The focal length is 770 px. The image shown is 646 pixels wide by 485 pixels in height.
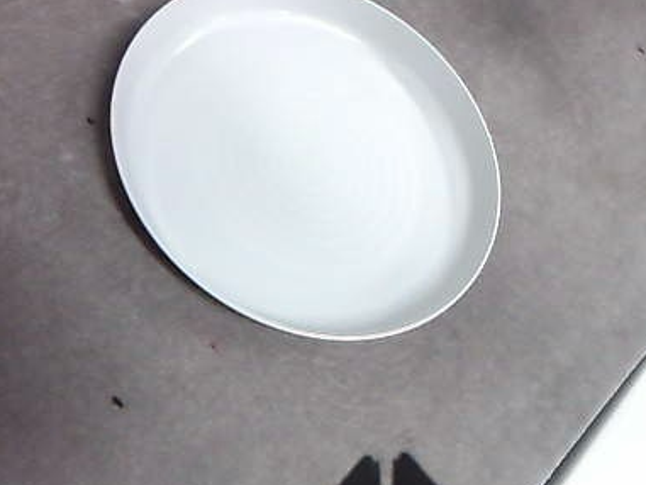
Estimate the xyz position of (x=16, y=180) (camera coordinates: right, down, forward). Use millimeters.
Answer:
(-121, -24, 321)

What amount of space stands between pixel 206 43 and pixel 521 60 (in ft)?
0.62

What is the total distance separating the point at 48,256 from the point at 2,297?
23 mm

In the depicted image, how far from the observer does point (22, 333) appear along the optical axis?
0.980 ft

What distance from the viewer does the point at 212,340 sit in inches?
12.69

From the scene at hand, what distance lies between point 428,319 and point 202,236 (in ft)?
0.35

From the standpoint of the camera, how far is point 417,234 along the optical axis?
0.38 metres

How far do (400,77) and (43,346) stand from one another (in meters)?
0.22

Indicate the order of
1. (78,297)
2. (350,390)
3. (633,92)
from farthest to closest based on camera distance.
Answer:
(633,92), (350,390), (78,297)

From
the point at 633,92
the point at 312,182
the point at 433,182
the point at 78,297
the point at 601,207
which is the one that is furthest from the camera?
the point at 633,92

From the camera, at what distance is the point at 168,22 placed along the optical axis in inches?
14.12

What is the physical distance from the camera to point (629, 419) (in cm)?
38.0

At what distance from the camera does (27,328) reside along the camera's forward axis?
0.985ft

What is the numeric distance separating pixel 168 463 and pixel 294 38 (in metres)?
0.21

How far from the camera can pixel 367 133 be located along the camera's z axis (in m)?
0.39

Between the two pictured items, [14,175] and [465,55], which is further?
[465,55]

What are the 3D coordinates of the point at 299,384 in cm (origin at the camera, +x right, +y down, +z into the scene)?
(-1.0, 6.1, 32.8)

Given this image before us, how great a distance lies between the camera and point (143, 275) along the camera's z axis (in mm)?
323

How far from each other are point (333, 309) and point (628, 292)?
0.586 ft

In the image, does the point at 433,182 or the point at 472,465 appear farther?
the point at 433,182

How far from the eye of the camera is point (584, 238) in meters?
0.42

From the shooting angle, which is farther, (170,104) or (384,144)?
(384,144)

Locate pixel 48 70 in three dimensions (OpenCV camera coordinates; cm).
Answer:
(-11.6, -7.3, 34.6)
